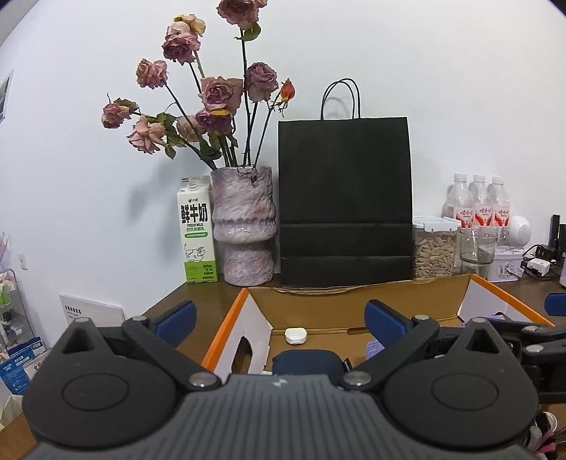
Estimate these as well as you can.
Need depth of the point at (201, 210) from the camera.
approximately 21.5 inches
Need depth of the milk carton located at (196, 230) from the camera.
approximately 21.7 inches
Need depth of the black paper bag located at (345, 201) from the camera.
approximately 18.8 inches
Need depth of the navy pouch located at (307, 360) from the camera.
approximately 9.2 inches
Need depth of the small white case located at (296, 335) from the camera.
approximately 12.6 inches
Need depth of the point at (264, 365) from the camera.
approximately 10.6 inches
